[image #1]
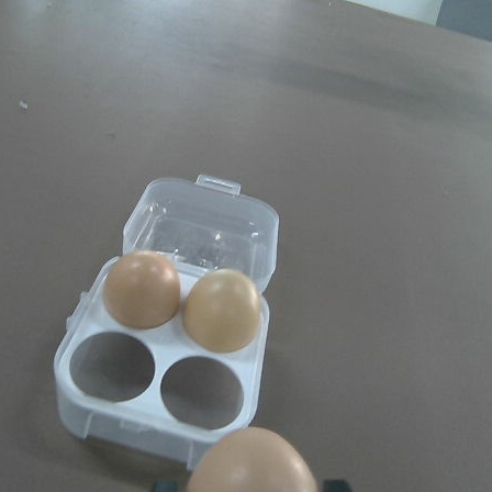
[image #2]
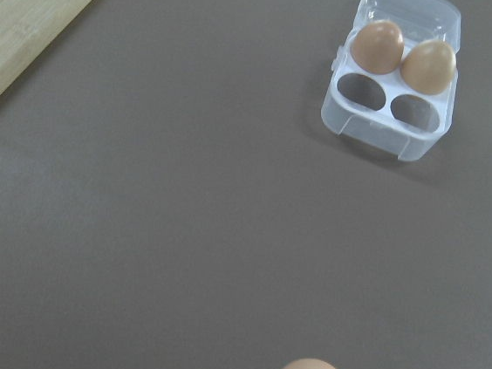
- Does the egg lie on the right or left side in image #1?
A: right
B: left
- B
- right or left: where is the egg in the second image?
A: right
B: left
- A
